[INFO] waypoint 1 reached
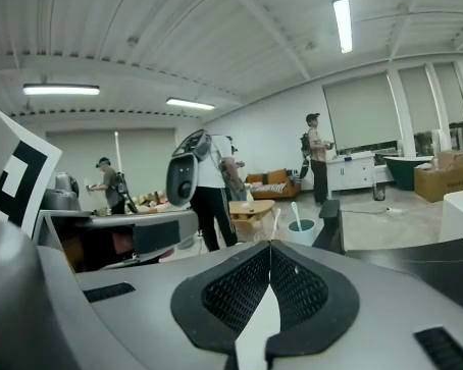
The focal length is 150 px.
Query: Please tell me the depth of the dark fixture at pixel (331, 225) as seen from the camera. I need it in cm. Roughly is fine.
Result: Its depth is about 32 cm.
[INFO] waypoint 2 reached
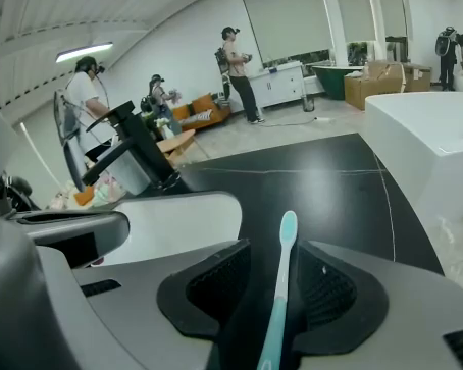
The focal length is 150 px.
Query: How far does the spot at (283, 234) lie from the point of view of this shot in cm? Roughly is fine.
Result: Around 14 cm.
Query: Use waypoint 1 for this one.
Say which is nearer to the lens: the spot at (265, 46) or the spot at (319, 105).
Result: Closer: the spot at (265, 46)
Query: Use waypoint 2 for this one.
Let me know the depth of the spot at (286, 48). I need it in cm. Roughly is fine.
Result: That's 222 cm.
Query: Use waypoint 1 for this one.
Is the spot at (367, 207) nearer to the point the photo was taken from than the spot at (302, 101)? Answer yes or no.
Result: yes
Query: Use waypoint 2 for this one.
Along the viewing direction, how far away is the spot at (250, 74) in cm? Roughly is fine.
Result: It's about 273 cm away.
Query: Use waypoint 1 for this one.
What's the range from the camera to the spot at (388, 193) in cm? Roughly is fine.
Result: I'd say 186 cm.
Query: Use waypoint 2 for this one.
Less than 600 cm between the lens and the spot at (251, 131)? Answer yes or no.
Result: yes
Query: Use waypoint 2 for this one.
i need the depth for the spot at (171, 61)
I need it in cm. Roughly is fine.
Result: Close to 292 cm.
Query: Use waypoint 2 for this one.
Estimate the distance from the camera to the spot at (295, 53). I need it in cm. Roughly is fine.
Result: Roughly 223 cm.
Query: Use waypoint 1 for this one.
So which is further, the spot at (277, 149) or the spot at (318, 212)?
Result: The spot at (277, 149) is more distant.
